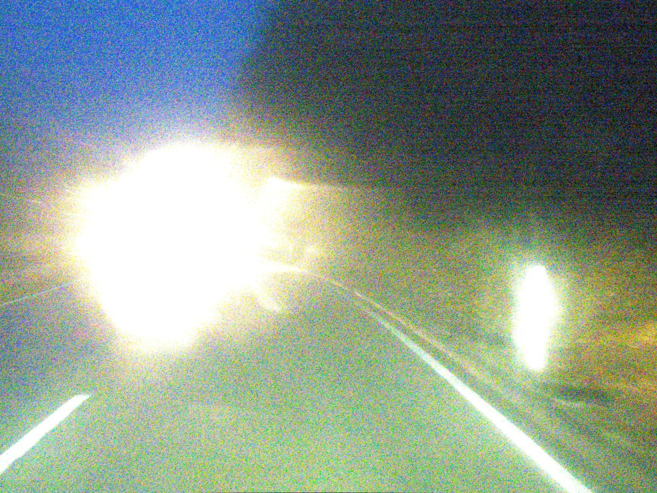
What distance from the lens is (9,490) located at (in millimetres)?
8183

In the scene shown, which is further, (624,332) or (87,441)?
(624,332)

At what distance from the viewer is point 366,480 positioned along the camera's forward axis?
8.54 metres

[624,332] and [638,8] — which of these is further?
[638,8]

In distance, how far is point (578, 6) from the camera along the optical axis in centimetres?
2770

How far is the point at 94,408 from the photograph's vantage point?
11650mm

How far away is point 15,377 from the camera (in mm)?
13882

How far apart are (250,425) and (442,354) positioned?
6628mm

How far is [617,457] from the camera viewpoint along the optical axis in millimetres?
8697

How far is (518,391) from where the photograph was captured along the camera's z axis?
42.1 ft

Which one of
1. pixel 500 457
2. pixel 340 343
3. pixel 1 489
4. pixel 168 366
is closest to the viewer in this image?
pixel 1 489

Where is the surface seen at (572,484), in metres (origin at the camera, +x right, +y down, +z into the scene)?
(1.45, 1.41, 8.40)

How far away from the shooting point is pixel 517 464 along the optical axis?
9063 millimetres

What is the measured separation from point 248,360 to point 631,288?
6280 mm

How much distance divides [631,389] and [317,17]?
34894 millimetres

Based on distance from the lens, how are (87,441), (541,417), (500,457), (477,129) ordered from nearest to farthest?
(500,457) < (87,441) < (541,417) < (477,129)

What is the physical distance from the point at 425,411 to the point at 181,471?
135 inches

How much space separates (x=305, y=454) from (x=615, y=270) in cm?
1287

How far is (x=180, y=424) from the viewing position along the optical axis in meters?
10.9

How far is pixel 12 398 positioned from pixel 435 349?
22.7 ft

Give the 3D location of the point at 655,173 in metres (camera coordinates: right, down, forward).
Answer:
(5.14, -1.14, 22.23)

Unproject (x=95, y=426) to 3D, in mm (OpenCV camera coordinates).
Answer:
(-1747, 1343, 10541)

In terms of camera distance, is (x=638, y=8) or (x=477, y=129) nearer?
(x=638, y=8)
